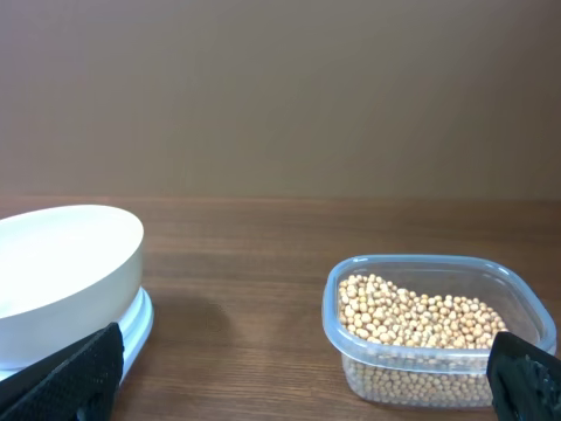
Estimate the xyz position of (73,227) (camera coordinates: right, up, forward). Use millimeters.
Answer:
(-202, -17, 385)

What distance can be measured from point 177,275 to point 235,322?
11.2 centimetres

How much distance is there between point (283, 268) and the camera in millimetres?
450

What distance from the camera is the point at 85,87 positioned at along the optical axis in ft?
1.96

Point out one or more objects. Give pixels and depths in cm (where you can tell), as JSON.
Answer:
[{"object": "white scale", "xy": [139, 323], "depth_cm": 34.1}, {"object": "clear plastic tub", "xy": [437, 340]}, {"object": "empty white bowl", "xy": [36, 283], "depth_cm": 37.0}]

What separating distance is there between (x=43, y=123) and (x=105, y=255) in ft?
1.23

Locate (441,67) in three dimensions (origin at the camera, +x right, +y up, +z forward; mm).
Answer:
(228, 203, 520)

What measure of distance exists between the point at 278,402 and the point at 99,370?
0.23 meters

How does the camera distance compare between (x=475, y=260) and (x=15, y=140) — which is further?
(x=15, y=140)

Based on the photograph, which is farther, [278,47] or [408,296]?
[278,47]

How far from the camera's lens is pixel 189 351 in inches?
13.48

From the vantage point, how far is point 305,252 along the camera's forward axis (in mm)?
480

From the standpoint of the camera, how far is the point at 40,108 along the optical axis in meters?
0.62

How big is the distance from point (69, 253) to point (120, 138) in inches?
11.59

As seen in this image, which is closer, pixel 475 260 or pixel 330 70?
pixel 475 260

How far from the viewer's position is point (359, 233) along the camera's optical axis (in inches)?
20.38

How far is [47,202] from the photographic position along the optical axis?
66.0cm

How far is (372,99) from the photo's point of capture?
55.1 centimetres
